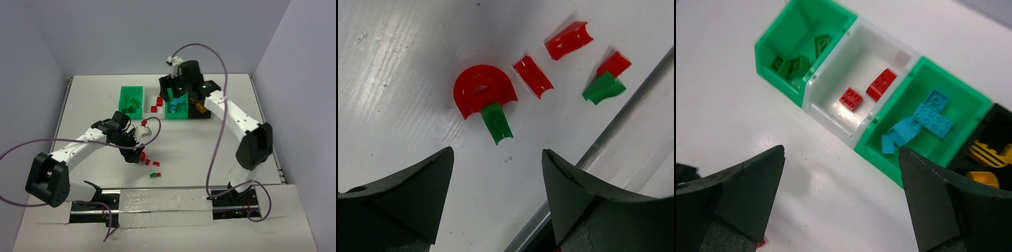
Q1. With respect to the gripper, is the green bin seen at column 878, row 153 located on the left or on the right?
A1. That's right.

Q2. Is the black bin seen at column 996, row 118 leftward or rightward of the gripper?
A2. From what I can see, right.

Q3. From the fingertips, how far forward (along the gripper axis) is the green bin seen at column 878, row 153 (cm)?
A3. The green bin seen at column 878, row 153 is 10.0 cm ahead.

